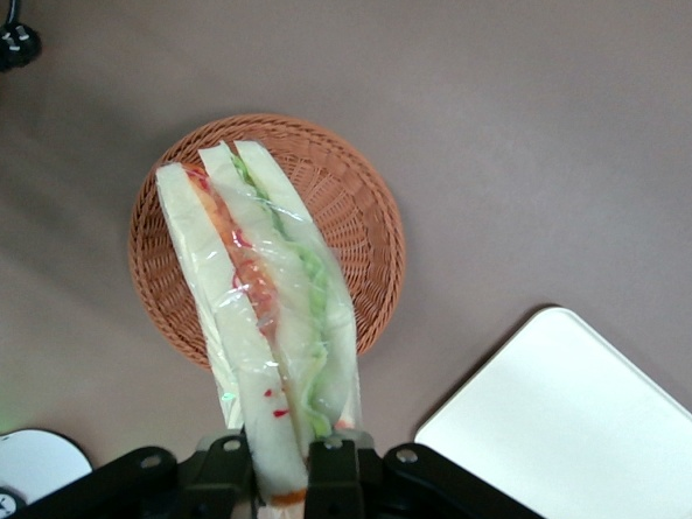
Operator: How far is the spot at pixel (153, 152) from me, looking through this camera?
Robot: Close to 0.507 m.
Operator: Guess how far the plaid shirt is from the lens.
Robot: This image doesn't seem to have a plaid shirt in it.
Operator: Give the pixel coordinates of the sandwich.
Robot: (264, 299)
